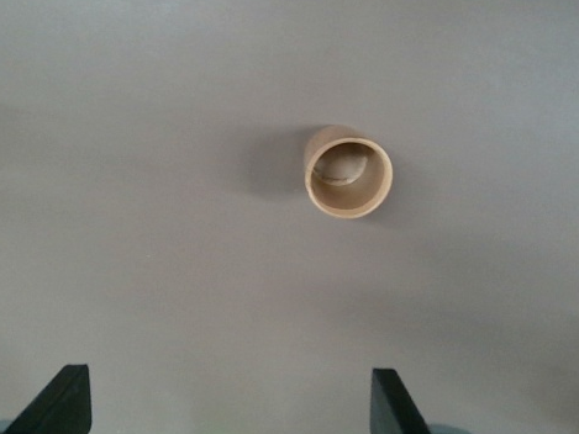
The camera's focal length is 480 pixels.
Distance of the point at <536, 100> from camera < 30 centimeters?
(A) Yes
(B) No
(B)
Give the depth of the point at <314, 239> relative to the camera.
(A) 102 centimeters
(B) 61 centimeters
(B)
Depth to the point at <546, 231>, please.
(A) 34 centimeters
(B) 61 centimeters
(B)
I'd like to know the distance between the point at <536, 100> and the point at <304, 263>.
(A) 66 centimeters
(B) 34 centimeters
(B)
